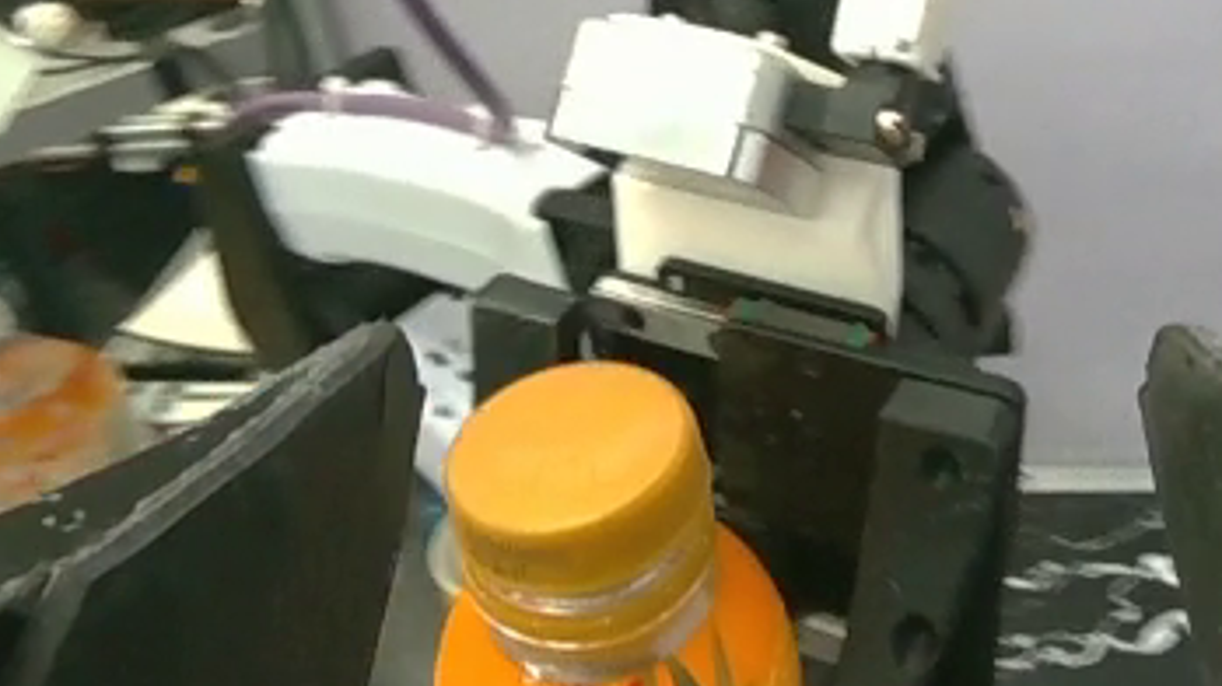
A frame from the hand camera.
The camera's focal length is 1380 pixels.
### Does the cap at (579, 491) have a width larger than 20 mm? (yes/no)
Yes.

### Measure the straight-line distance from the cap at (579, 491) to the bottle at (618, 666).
Around 32 mm.

